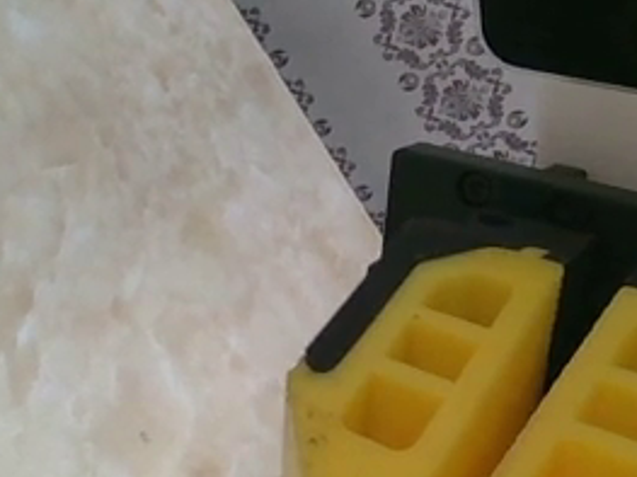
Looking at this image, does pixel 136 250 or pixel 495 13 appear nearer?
pixel 495 13

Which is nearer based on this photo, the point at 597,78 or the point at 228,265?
the point at 597,78

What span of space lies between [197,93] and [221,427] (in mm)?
193

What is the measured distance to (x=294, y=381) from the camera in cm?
12.2

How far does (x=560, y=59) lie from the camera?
0.480ft

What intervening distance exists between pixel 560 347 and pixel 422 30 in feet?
1.81

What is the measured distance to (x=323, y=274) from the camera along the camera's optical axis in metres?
0.58

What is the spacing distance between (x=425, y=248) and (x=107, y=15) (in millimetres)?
399

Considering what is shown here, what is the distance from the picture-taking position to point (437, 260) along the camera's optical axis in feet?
0.46

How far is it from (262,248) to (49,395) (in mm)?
184

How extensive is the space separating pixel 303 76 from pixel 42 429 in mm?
396

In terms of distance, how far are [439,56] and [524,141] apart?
85 millimetres

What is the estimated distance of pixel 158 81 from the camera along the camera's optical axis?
0.52 m

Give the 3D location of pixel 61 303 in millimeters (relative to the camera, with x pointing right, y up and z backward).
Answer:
(-107, -28, -403)

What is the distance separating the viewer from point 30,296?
39.1cm

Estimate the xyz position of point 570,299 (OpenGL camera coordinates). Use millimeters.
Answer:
(37, -9, -139)

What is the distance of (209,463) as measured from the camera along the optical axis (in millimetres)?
438

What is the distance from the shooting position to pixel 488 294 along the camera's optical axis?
134 millimetres

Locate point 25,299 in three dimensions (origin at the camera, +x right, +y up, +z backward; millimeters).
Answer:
(-117, -25, -389)

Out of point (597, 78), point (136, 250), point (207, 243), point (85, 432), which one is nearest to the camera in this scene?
point (597, 78)

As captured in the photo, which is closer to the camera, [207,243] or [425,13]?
[207,243]

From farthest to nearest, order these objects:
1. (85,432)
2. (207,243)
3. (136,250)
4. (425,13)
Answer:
(425,13), (207,243), (136,250), (85,432)

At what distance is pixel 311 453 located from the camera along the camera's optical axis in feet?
0.37
